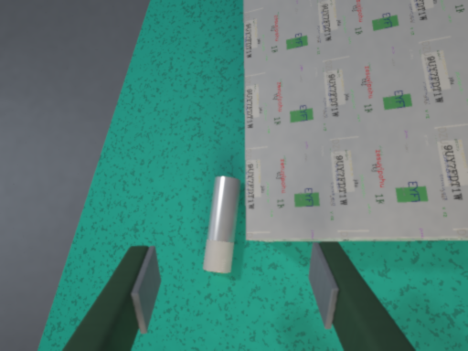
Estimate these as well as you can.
How much up or down, in tool terms, separates the jaws' aim from the box located at x=356, y=120?
[A] up: 5.1 cm [B] down: 5.1 cm
Answer:
[A] up: 5.1 cm
Along the gripper's pointing direction, would the box located at x=356, y=120 lie beyond a 12 cm advance?
[A] Yes [B] No
Answer:
[B] No
Measured only along the gripper's pointing direction, how far away from the fingertips is the battery located at x=222, y=225?
[A] 7.3 cm [B] 34.5 cm [C] 75.1 cm [D] 15.9 cm
Answer:
[A] 7.3 cm
How far should you strafe to line up with the box located at x=356, y=120?
[A] right: 7.0 cm [B] left: 7.0 cm
Answer:
[A] right: 7.0 cm
Which is the closer one to the gripper tips, the spot at pixel x=276, y=173 or the spot at pixel x=338, y=24?
[A] the spot at pixel x=276, y=173 [B] the spot at pixel x=338, y=24
Answer:
[A] the spot at pixel x=276, y=173
